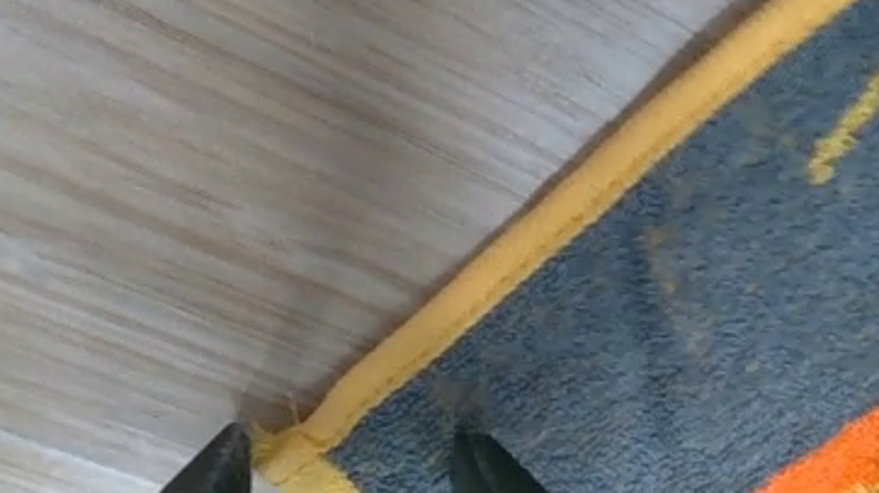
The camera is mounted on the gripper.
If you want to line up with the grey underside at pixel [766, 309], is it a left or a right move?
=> right
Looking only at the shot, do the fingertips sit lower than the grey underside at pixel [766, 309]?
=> yes
